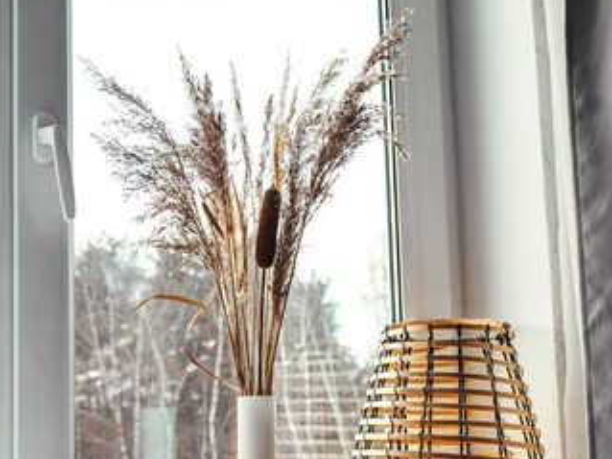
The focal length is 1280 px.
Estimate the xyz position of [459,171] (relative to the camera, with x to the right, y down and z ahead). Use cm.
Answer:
(23, -9, 196)

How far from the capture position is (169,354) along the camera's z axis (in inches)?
65.5

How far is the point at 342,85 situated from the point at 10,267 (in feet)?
1.79

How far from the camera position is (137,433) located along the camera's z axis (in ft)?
5.33

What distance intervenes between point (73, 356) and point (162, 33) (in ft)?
1.52

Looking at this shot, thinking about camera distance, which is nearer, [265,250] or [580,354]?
[265,250]

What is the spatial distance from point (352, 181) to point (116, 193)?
39 cm

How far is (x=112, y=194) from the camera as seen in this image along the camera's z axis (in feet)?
5.40

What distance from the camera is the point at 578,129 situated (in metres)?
1.65

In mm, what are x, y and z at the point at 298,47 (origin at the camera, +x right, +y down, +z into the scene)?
(-12, -264, 1867)

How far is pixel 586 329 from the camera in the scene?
1.61 m

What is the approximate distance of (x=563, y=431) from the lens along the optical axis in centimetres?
173

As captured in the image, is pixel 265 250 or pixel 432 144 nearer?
pixel 265 250

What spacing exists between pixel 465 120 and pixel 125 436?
0.72 meters

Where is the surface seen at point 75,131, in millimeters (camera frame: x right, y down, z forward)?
(-296, -126, 1634)

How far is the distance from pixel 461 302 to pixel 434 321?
295 millimetres

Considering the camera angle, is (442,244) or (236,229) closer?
(236,229)

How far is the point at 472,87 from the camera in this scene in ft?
6.41

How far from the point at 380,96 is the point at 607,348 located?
0.55 m

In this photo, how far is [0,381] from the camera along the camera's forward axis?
60.0 inches

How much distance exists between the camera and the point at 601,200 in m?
1.62
